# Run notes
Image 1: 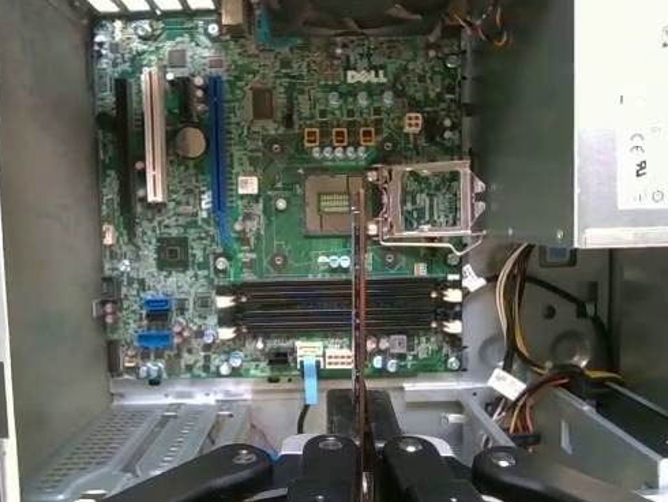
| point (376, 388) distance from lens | 38.1 centimeters |
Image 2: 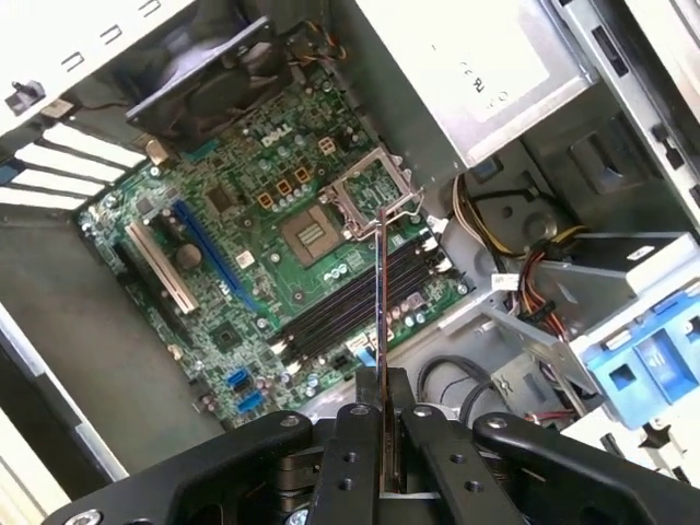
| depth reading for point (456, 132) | 21.9 centimeters |
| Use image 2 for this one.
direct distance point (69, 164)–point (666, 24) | 35.2 centimeters |
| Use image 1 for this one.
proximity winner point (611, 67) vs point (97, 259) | Point (611, 67) |
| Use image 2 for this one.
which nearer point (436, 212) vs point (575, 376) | Point (575, 376) |
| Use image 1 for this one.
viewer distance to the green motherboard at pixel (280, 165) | 36.2 centimeters |
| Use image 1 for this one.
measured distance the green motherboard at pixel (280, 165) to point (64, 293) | 15.6 centimeters |
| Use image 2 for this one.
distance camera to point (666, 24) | 19.6 centimeters |
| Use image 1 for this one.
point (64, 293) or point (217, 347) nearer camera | Point (64, 293) |
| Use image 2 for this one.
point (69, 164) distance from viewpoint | 29.1 centimeters |
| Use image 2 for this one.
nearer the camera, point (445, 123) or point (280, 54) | Point (445, 123) |
